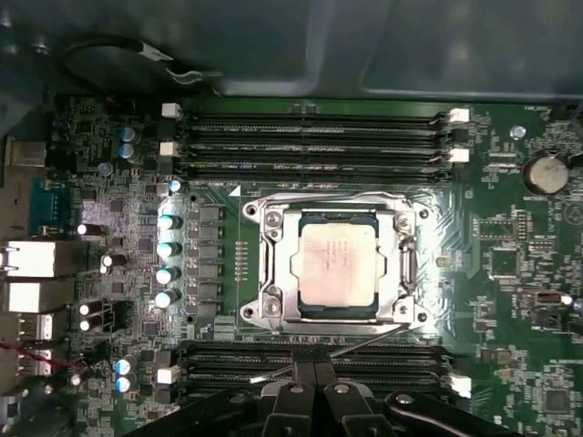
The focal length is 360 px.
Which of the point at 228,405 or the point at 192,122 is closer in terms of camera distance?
the point at 228,405

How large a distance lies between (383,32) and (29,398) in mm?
236

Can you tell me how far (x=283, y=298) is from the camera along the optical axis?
0.624 feet

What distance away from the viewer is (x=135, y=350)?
0.643ft

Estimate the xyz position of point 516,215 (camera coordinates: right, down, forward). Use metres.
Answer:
(0.125, -0.004, 0.197)

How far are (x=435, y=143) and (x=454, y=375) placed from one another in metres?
0.12

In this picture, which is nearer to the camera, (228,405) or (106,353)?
(228,405)

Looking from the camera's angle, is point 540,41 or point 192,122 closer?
point 540,41

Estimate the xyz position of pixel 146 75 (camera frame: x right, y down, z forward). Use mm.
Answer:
(-71, -73, 178)

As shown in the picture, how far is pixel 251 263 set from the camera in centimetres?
19.7

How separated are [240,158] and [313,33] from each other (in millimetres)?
77

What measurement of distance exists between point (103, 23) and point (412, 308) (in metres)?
0.19

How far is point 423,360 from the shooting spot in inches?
7.56

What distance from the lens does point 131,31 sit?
14.3 cm

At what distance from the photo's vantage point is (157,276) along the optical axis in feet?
0.62

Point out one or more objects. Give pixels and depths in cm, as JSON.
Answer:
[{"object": "metal-framed socket", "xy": [265, 223], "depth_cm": 19.3}, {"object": "cpu", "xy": [337, 266], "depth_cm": 18.9}, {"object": "round coin battery", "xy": [546, 174], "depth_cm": 19.2}, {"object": "motherboard", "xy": [510, 247], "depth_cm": 19.7}]

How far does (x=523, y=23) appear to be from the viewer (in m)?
0.13

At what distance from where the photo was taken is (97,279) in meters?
0.20
